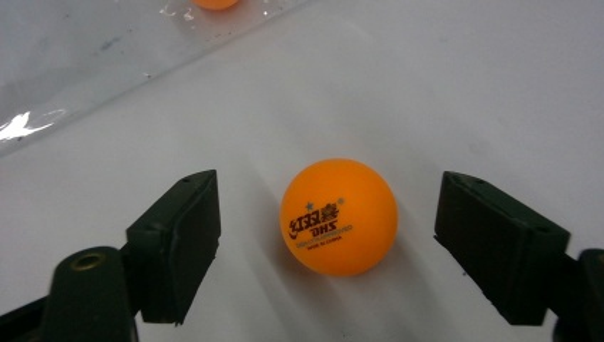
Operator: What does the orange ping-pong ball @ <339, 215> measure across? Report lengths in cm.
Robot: 3.7 centimetres
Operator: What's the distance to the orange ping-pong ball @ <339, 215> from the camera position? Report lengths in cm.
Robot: 8.8 centimetres
